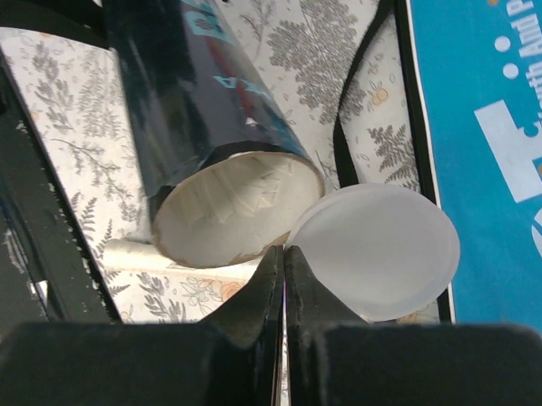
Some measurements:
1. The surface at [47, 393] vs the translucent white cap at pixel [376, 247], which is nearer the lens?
surface at [47, 393]
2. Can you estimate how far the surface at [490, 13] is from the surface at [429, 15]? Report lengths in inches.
1.9
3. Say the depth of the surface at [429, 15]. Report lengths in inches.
13.1
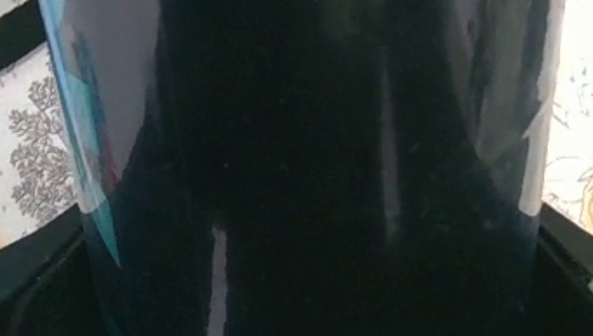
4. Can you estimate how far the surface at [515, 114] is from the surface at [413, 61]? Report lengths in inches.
0.7
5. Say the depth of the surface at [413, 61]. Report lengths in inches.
2.9
